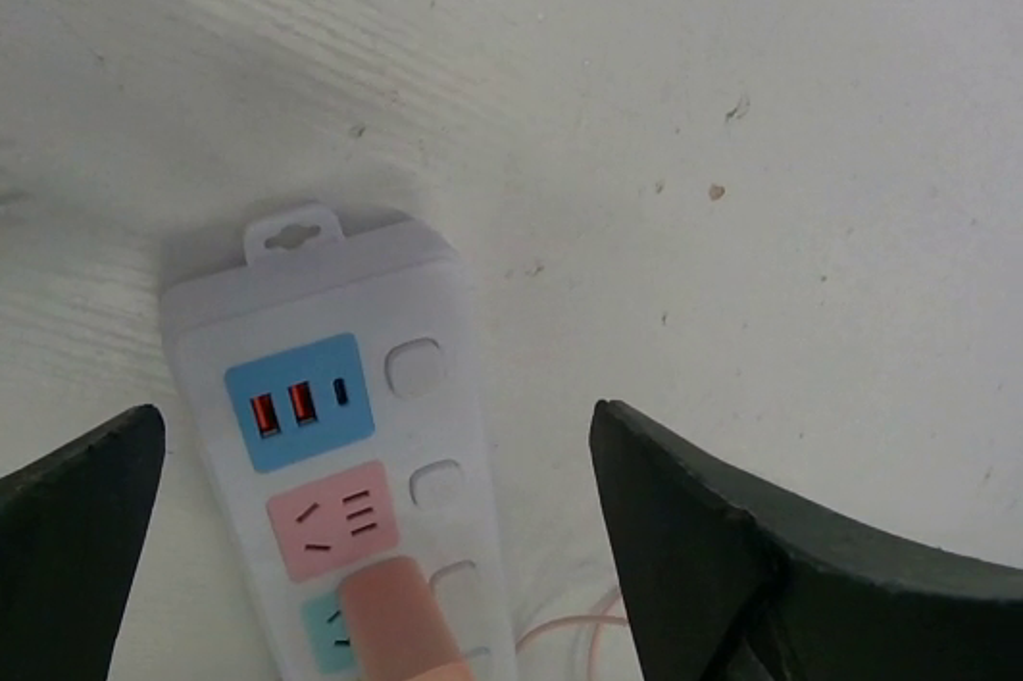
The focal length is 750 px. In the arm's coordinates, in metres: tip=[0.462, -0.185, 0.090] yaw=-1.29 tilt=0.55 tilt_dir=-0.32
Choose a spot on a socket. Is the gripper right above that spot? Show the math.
Socket: at (333, 524)
Spot straight below the gripper: (326, 323)
Offset right in the picture ~ 0.000 m
Offset up in the picture ~ -0.062 m
Picture right, in the arm's axes = (cos(yaw), sin(yaw)) = (cos(-1.29), sin(-1.29)) = (0.277, -0.961)
Picture up, in the arm's axes = (-sin(yaw), cos(yaw)) = (0.961, 0.277)
Move = offset right * picture right + offset up * picture up = 0.000 * (0.277, -0.961) + (-0.062) * (0.961, 0.277) = (-0.060, -0.017) m
New position = tip + move = (0.462, -0.185) + (-0.060, -0.017) = (0.402, -0.202) m
Length of the move = sqrt((-0.060)**2 + (-0.017)**2) = 0.062 m
Lined up (within 0.02 m)? 0.062 >= 0.02, so no
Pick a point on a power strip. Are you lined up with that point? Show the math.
Power strip: at (324, 356)
Spot straight below the gripper: (326, 323)
Offset right in the picture ~ -0.001 m
Offset up in the picture ~ -0.008 m
Picture right, in the arm's axes = (cos(yaw), sin(yaw)) = (cos(-1.29), sin(-1.29)) = (0.277, -0.961)
Picture up, in the arm's axes = (-sin(yaw), cos(yaw)) = (0.961, 0.277)
Move = offset right * picture right + offset up * picture up = -0.001 * (0.277, -0.961) + (-0.008) * (0.961, 0.277) = (-0.008, -0.001) m
New position = tip + move = (0.462, -0.185) + (-0.008, -0.001) = (0.454, -0.186) m
Length of the move = sqrt((-0.008)**2 + (-0.001)**2) = 0.008 m
Lined up (within 0.02 m)? 0.008 < 0.02, so yes
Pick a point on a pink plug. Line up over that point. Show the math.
Pink plug: at (418, 680)
Spot straight below the gripper: (326, 323)
Offset right in the picture ~ 0.011 m
Offset up in the picture ~ -0.083 m
Picture right, in the arm's axes = (cos(yaw), sin(yaw)) = (cos(-1.29), sin(-1.29)) = (0.277, -0.961)
Picture up, in the arm's axes = (-sin(yaw), cos(yaw)) = (0.961, 0.277)
Move = offset right * picture right + offset up * picture up = 0.011 * (0.277, -0.961) + (-0.083) * (0.961, 0.277) = (-0.077, -0.034) m
New position = tip + move = (0.462, -0.185) + (-0.077, -0.034) = (0.385, -0.219) m
Length of the move = sqrt((-0.077)**2 + (-0.034)**2) = 0.084 m
Lined up before moving (within 0.02 m)? 0.084 >= 0.02, so no
